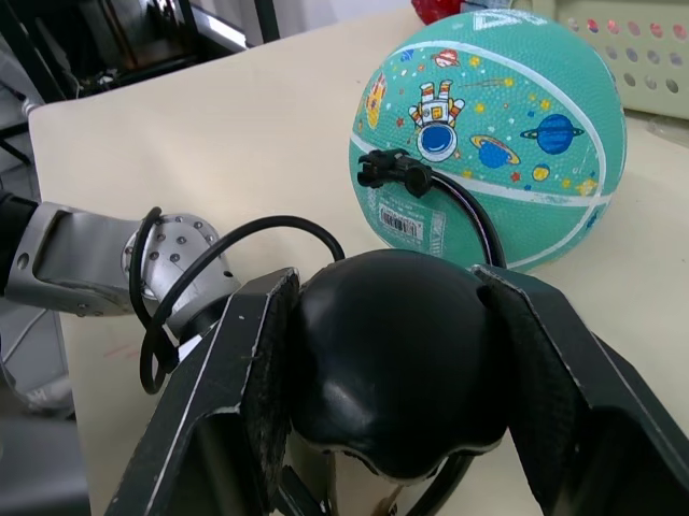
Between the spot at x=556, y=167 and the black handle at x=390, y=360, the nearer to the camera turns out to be the black handle at x=390, y=360.
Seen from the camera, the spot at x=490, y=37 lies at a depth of 20.2 centimetres.
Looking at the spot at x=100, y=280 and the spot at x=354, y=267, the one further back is the spot at x=100, y=280.
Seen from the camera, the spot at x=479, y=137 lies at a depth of 19.9 centimetres.
